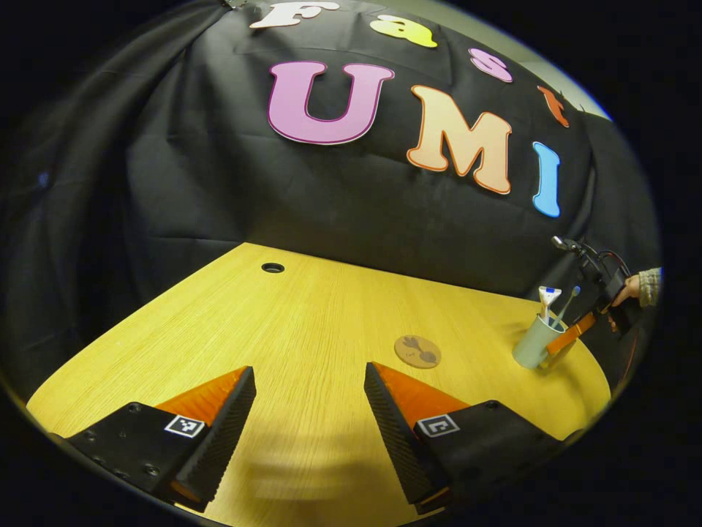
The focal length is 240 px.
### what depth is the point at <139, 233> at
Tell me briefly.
The point at <139, 233> sits about 0.43m away.

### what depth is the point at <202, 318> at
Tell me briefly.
The point at <202, 318> sits about 0.27m away.

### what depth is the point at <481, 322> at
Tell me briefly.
The point at <481, 322> sits about 0.45m away.

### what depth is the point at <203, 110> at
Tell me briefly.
The point at <203, 110> sits about 0.39m away.

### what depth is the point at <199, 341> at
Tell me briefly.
The point at <199, 341> sits about 0.23m away.

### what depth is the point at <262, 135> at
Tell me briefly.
The point at <262, 135> sits about 0.46m away.

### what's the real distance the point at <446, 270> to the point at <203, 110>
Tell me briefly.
I'd say 0.82m.

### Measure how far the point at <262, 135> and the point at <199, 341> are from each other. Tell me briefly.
0.52m or so.

